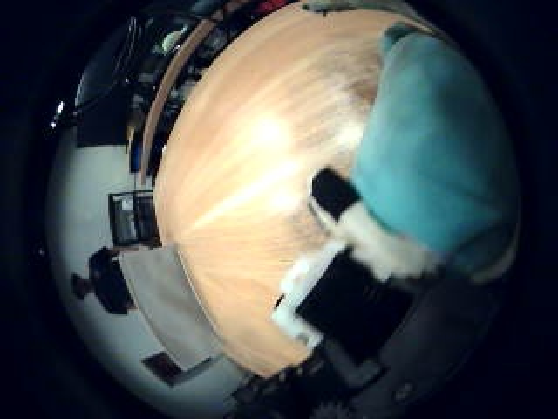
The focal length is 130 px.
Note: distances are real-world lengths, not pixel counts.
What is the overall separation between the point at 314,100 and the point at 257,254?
13.2 centimetres

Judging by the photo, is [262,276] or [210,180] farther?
[210,180]

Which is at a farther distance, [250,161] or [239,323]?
[239,323]

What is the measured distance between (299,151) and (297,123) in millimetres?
21

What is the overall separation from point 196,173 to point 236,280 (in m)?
0.16

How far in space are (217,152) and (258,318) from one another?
21.0 cm

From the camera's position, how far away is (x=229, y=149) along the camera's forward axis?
12.2cm

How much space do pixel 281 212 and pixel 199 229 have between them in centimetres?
15.4

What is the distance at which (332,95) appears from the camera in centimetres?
6.4

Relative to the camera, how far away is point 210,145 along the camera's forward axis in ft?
0.47

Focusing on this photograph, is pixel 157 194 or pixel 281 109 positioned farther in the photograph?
pixel 157 194

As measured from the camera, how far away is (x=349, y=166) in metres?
0.07

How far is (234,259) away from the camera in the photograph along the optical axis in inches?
5.46

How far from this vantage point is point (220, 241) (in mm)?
150

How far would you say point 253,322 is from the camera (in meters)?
0.14

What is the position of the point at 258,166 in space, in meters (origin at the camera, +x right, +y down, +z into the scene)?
(-0.015, -0.032, 0.103)

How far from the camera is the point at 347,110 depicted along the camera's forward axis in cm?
6.1

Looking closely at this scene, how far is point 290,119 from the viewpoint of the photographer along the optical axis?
83mm

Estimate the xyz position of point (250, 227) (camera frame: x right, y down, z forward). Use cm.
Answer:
(-2.5, 2.0, 11.7)

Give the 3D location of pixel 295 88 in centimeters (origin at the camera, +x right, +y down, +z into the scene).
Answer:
(1.4, -8.8, 7.6)

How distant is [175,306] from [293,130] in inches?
15.91

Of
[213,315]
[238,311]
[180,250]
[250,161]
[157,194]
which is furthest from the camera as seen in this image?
[157,194]

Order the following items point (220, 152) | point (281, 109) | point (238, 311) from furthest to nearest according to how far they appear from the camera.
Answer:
point (238, 311)
point (220, 152)
point (281, 109)
